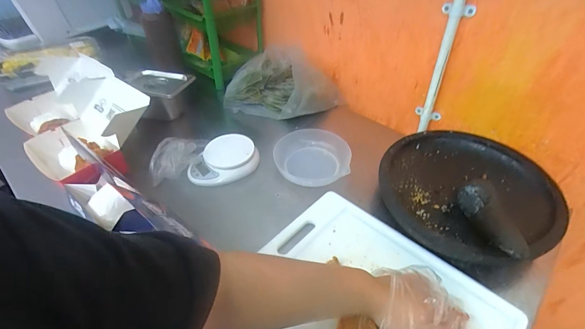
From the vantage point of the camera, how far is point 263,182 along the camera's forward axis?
643 millimetres

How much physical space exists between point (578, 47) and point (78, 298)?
0.726m

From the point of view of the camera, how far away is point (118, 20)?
3.445 feet

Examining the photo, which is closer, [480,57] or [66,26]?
[480,57]

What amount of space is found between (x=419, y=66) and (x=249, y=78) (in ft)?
1.433

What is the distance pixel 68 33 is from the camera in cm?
110.6

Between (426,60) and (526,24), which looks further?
(426,60)

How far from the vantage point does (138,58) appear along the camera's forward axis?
41.30 inches

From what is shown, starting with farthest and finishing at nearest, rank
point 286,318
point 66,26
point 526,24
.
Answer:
point 66,26
point 526,24
point 286,318

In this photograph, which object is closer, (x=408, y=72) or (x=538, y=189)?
(x=538, y=189)

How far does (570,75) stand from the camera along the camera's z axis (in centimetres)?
52.1

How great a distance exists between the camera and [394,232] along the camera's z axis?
527 mm

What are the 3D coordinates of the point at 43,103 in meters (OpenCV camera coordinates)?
(-0.615, -0.151, 0.758)

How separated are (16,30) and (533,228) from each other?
162.5 centimetres

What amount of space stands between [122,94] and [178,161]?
0.206 meters

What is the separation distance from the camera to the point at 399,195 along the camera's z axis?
21.53 inches

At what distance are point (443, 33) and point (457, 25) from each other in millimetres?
35

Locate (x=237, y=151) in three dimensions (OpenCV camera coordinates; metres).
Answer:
(-0.118, -0.028, 0.656)

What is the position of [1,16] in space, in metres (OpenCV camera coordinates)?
(-1.038, -0.529, 1.099)

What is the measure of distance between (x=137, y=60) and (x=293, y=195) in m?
0.806

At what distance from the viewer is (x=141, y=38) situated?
3.380 ft

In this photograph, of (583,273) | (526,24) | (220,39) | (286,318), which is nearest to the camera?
(286,318)

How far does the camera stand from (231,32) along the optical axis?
3.086ft
